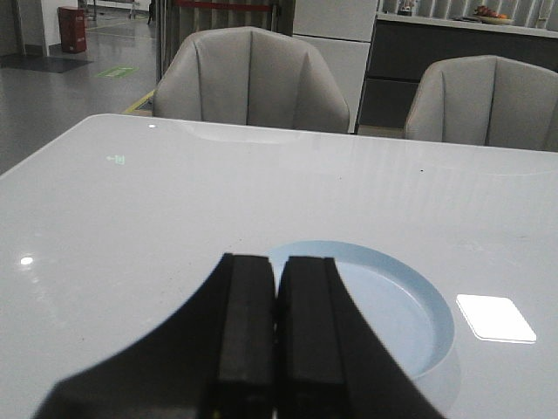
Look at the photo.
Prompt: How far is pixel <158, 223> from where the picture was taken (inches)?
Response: 19.5

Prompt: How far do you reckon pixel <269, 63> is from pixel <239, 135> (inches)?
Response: 15.1

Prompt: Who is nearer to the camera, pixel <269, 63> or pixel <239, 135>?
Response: pixel <239, 135>

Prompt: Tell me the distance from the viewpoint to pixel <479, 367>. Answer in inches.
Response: 13.4

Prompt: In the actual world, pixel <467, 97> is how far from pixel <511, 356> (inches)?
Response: 33.3

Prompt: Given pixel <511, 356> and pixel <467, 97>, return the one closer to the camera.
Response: pixel <511, 356>

